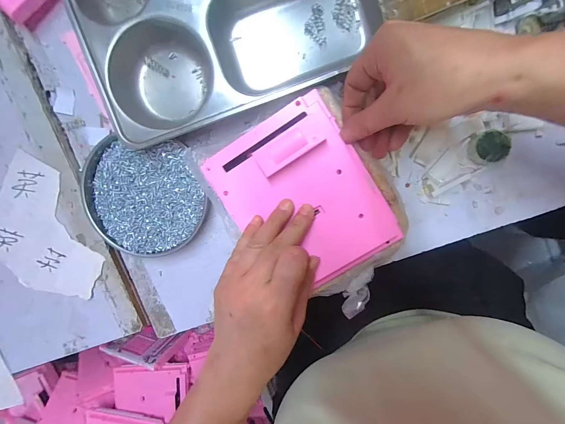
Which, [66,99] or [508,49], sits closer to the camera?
[508,49]

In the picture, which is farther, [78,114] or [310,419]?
[78,114]

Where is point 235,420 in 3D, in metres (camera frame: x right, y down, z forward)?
(-0.040, 0.175, 0.234)

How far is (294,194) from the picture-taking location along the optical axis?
255mm

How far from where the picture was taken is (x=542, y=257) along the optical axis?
2.133 ft

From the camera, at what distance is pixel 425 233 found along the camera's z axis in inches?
11.97

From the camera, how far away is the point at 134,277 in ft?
1.112

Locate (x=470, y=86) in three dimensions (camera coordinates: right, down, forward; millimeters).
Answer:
(112, -74, 165)

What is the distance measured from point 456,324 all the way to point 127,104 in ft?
1.184

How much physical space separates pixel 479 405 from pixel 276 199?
20.1 centimetres

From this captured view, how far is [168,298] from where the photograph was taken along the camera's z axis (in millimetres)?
342

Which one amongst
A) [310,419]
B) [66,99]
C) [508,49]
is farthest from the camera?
[66,99]

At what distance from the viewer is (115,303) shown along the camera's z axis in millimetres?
333

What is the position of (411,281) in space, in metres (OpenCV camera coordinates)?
(0.187, 0.100, 0.402)

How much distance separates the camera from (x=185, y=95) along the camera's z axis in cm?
29.7

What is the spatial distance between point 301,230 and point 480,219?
0.666 feet

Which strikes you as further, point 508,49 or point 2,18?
point 2,18

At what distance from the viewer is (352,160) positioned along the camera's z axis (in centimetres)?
24.6

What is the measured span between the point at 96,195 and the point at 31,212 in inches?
3.61

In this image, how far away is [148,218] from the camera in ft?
1.019

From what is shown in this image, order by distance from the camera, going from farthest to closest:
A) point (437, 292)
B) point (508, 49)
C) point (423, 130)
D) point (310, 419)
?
point (437, 292)
point (423, 130)
point (310, 419)
point (508, 49)

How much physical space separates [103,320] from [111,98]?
0.840 feet

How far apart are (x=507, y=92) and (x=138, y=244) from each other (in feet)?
1.113
